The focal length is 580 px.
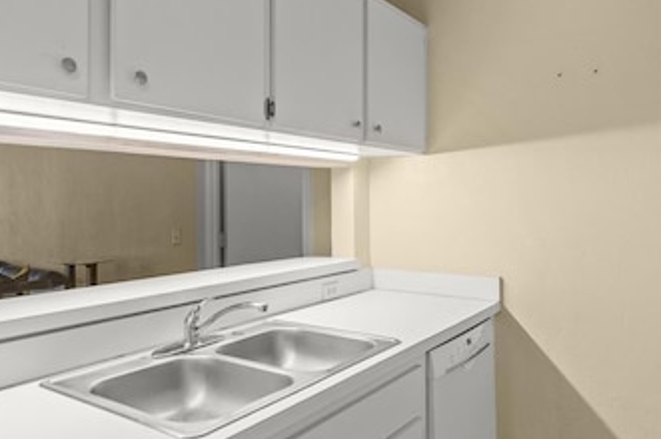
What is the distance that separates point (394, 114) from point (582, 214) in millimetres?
831

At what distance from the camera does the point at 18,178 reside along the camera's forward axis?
216 cm

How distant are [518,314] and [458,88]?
99 cm

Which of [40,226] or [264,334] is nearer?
[264,334]

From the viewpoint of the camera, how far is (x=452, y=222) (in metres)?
2.52

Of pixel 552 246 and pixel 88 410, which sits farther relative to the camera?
pixel 552 246

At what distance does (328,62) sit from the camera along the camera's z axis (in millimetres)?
1985

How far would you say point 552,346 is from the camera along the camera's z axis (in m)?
2.28

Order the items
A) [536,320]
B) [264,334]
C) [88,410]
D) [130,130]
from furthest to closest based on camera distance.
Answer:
[536,320] > [264,334] > [130,130] > [88,410]

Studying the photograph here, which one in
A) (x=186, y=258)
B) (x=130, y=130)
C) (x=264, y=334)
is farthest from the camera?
(x=186, y=258)

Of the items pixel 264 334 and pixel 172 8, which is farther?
pixel 264 334

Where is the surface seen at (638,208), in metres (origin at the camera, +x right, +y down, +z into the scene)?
(1.13, -0.04, 2.10)

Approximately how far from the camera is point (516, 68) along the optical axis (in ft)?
7.69

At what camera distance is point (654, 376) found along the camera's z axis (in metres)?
2.08

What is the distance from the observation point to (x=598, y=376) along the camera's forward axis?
2.19 metres

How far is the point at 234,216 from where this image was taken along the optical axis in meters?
3.02

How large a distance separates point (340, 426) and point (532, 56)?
1662mm

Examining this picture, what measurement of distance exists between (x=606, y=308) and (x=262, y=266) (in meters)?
1.40

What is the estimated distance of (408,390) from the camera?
174 centimetres

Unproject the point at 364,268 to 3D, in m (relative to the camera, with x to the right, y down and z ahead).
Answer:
(0.16, 0.23, 2.72)

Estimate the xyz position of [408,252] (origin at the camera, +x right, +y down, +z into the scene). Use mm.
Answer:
(362, 151, 2643)

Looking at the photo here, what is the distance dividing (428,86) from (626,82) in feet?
2.68

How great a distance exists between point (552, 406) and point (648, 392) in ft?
1.18
